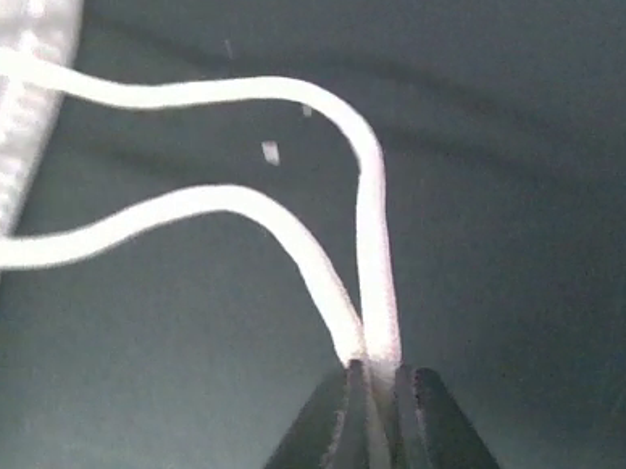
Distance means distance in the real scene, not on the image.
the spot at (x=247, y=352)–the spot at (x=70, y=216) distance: 6.9 cm
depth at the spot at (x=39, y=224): 19.9 cm
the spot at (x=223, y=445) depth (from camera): 18.2 cm
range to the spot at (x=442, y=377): 8.2 cm
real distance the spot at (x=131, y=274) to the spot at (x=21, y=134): 5.4 cm
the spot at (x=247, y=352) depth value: 18.4 cm
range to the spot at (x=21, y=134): 19.4 cm
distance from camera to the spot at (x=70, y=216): 19.8 cm
